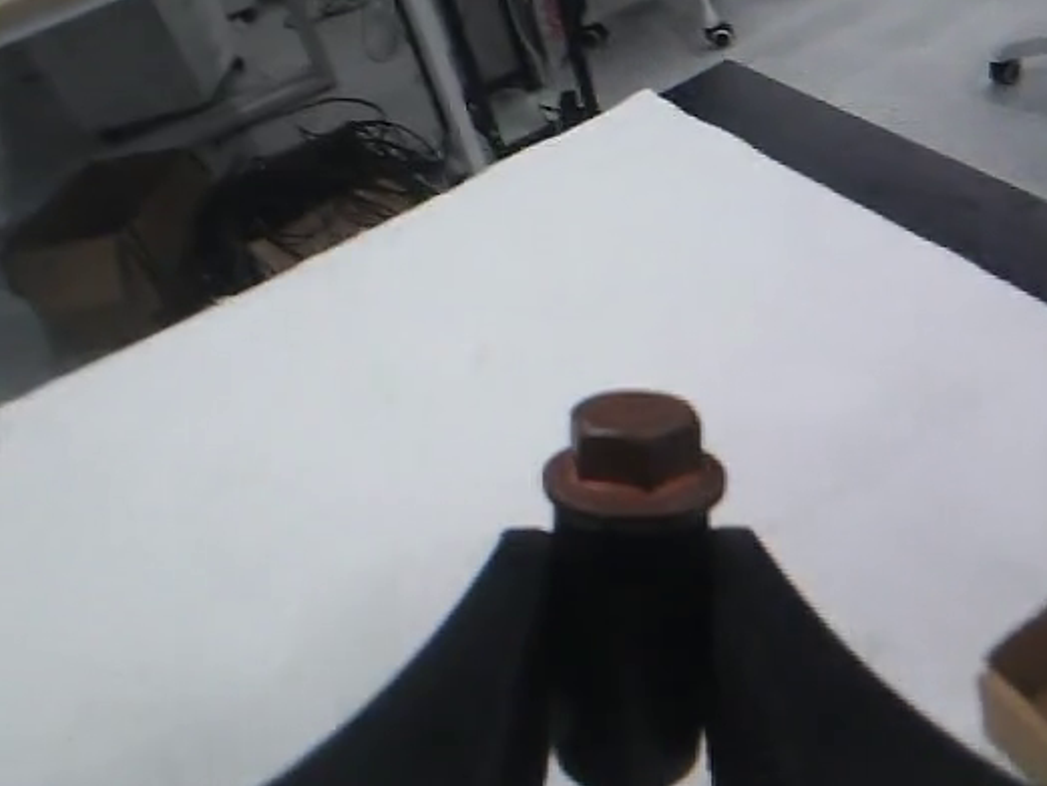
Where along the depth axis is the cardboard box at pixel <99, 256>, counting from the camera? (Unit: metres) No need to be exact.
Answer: 1.75
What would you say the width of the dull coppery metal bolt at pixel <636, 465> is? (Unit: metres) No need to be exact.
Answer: 0.02
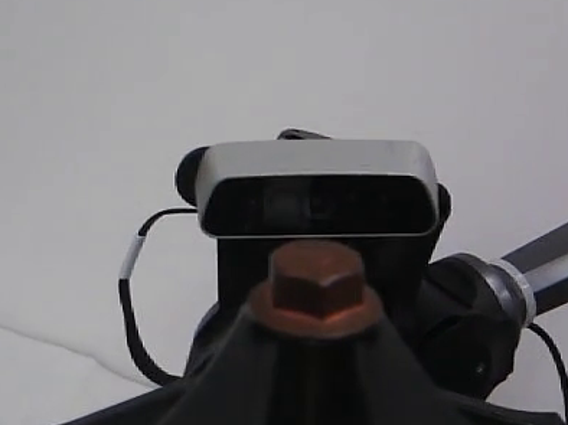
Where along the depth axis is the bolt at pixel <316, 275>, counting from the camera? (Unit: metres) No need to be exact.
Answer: 0.10
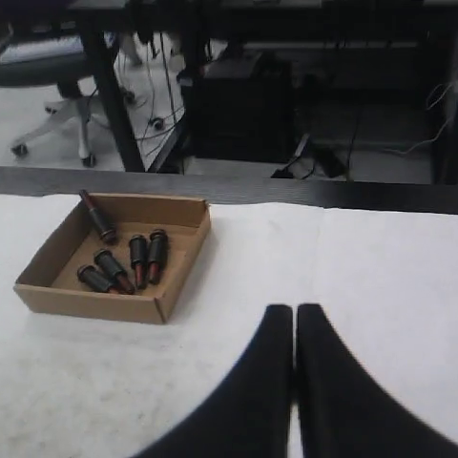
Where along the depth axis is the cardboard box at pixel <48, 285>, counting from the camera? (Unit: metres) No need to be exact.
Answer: 0.50
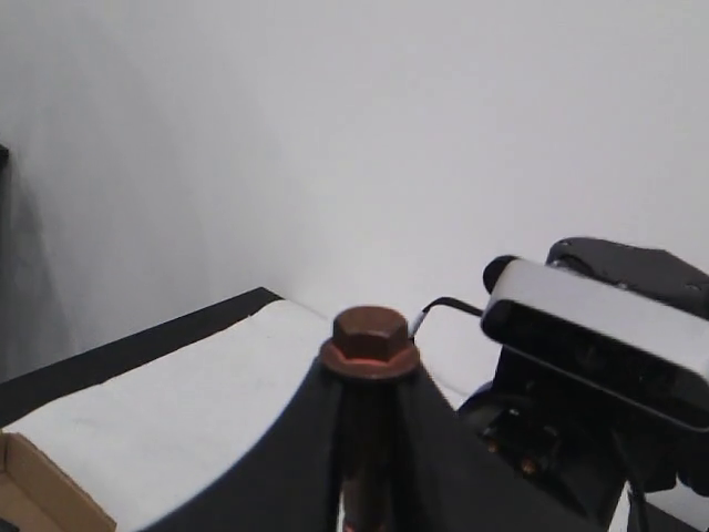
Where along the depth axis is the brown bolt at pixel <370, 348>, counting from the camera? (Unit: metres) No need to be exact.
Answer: 0.10
